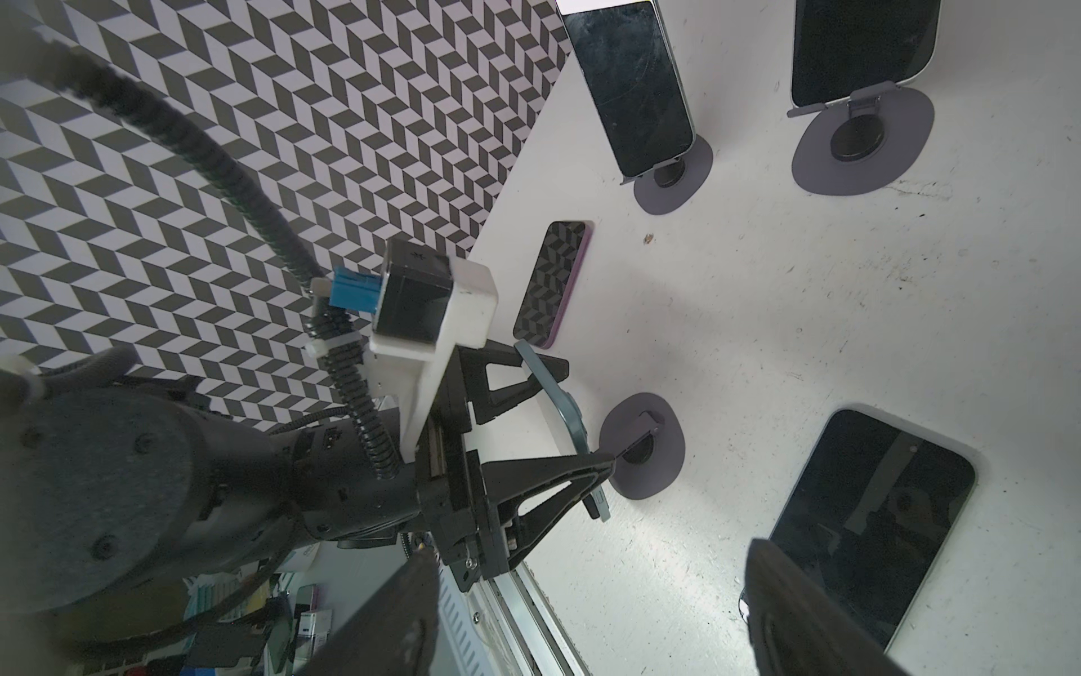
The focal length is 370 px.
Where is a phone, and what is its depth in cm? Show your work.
Location: (617, 36)
Edge pixels: (590, 91), (673, 59)
Apparent size = √((673 - 590)² + (91 - 59)²) = 89 px
Physical size ≈ 6.9 cm
Depth = focal length · physical size / apparent size = 370 · 6.9 / 89 = 28.7 cm
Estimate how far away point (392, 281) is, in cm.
13.9
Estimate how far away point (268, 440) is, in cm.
17.3
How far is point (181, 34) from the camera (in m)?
0.40
